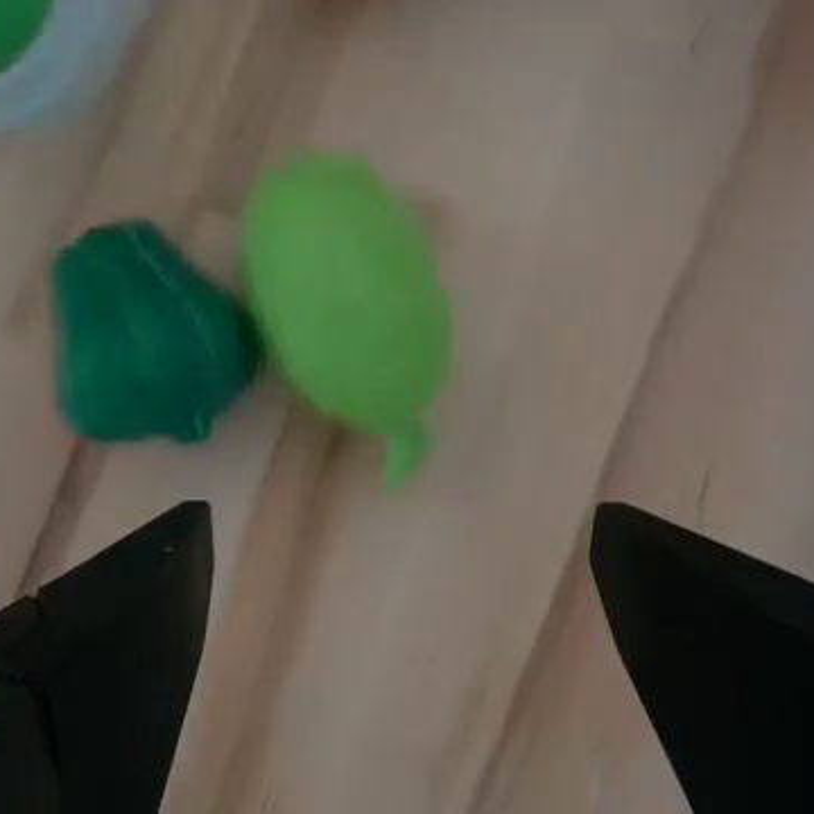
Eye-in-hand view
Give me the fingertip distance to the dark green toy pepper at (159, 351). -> 85 mm
